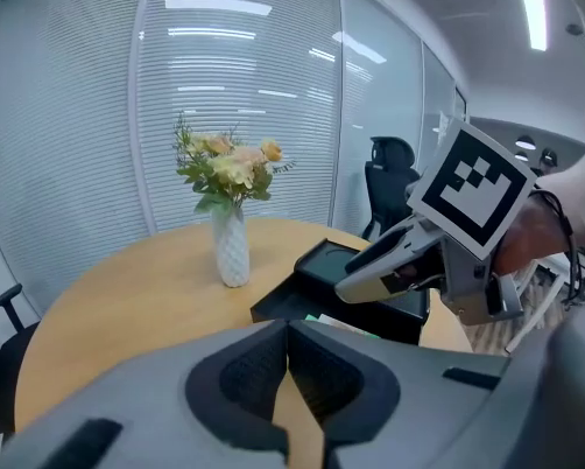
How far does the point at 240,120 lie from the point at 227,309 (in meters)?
0.80

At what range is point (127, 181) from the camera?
568 millimetres

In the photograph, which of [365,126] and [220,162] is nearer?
[220,162]

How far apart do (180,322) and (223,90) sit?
0.89 m

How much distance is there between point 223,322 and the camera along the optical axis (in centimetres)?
28.5

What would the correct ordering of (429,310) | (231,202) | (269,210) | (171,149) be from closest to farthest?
1. (429,310)
2. (231,202)
3. (171,149)
4. (269,210)

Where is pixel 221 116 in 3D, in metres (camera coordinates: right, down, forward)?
(-0.312, -0.534, 0.668)

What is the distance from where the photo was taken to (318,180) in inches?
41.32

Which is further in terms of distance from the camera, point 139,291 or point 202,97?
point 202,97

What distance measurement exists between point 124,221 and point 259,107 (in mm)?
827

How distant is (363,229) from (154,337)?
4.905 feet

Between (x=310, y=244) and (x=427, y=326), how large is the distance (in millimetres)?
393

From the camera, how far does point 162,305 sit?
30.0 centimetres

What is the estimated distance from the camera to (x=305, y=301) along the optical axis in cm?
34.0

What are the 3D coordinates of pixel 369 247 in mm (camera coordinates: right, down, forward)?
(103, 18, 224)

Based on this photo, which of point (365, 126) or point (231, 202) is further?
point (365, 126)

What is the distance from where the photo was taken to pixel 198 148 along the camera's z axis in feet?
0.80

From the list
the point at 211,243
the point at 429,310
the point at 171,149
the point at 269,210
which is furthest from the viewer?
the point at 269,210

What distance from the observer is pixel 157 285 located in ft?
1.16

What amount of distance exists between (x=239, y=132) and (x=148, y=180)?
1.531 ft

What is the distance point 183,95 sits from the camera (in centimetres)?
55.1

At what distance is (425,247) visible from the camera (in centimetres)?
10.5

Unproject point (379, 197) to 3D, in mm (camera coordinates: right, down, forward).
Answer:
(550, -232, 1045)
